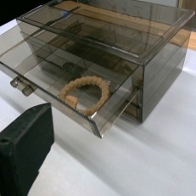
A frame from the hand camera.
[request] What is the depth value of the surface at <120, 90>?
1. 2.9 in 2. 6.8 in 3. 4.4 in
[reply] 2.
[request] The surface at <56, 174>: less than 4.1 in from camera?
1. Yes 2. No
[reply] 2.
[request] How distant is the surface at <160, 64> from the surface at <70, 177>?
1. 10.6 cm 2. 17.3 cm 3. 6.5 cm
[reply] 2.
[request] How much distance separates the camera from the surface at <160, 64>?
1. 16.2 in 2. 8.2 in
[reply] 2.
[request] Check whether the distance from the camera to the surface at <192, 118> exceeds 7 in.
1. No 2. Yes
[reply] 2.
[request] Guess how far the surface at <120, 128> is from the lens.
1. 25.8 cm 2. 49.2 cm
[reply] 1.
